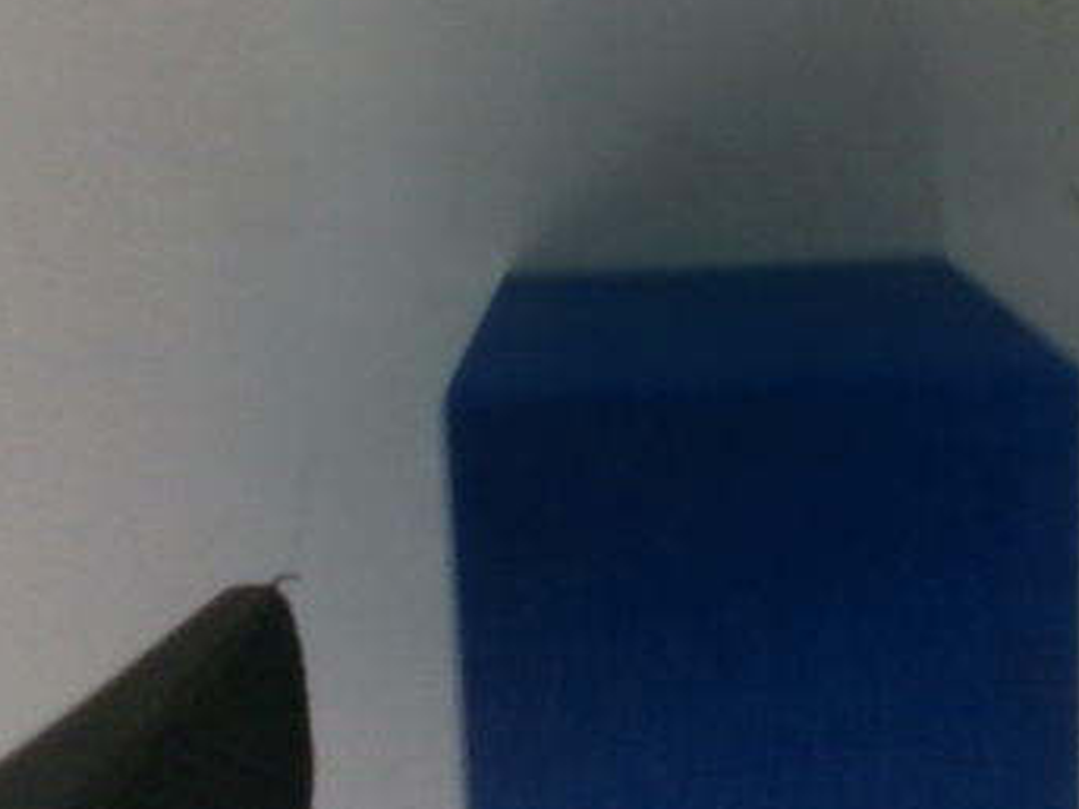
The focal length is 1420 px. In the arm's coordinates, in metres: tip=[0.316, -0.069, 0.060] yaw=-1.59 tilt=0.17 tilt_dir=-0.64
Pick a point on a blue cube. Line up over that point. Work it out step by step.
Blue cube: pixel (765, 571)
Spot straight below the gripper: (738, 686)
Offset right in the image ≈ 0.002 m
Offset up in the image ≈ 0.010 m
Image right, in the arm's axes = (cos(yaw), sin(yaw)) = (cos(-1.59), sin(-1.59)) = (-0.019, -1.000)
Image up, in the arm's axes = (-sin(yaw), cos(yaw)) = (1.000, -0.019)
Move = offset right × image right + offset up × image up = 0.002 × (-0.019, -1.000) + 0.010 × (1.000, -0.019) = (0.010, -0.002) m
Goal = tip + move = (0.316, -0.069) + (0.010, -0.002) = (0.326, -0.071) m
Length of the move = √(0.010² + (-0.002)²) = 0.010 m
Lined up to begin with (within 0.02 m)? 0.010 < 0.02, so yes
